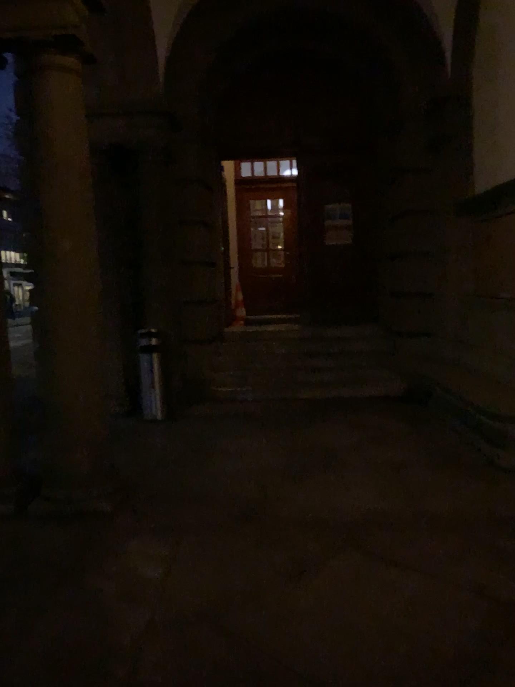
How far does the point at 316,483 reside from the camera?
417cm

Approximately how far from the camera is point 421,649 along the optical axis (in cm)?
228

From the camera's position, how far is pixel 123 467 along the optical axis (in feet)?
15.4

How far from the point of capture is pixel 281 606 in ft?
8.61

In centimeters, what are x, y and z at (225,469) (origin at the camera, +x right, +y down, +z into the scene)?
(-25, 106, 455)

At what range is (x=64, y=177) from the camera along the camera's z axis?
3.69 meters

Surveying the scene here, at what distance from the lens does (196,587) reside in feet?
9.24

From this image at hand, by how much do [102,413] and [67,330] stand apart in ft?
2.17

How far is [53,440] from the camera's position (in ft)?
12.8

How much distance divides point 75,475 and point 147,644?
1730 millimetres

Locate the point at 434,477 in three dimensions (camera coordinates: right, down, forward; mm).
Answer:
(1286, 1023, 4141)

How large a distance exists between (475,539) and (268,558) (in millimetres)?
1160

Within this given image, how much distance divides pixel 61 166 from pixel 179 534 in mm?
2416

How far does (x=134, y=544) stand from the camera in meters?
3.30

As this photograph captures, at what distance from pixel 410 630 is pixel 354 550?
2.43 ft

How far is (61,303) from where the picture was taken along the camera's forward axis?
375 centimetres

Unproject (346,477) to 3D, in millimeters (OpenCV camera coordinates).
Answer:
(663, 1048, 4242)
